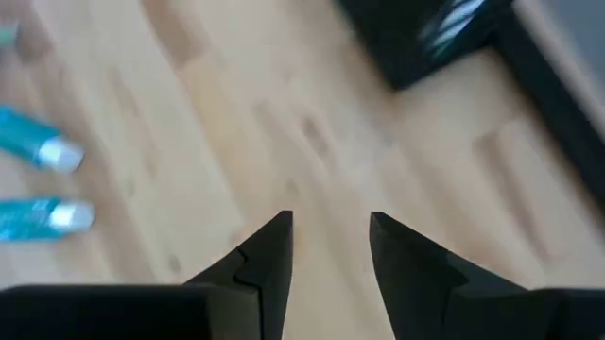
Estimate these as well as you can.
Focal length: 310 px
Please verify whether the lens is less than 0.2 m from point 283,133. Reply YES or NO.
NO.
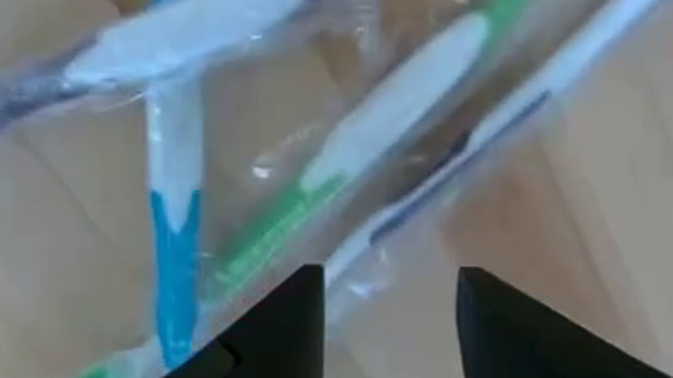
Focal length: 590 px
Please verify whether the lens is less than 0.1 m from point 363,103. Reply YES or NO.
NO.
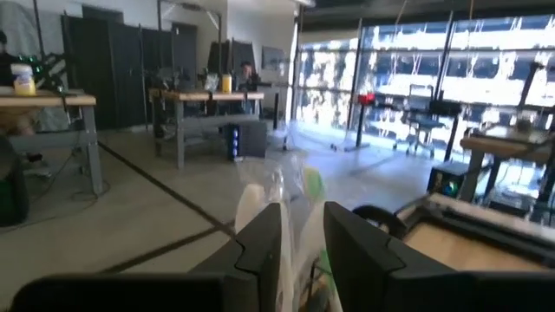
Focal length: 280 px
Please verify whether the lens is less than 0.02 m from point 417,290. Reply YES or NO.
NO.
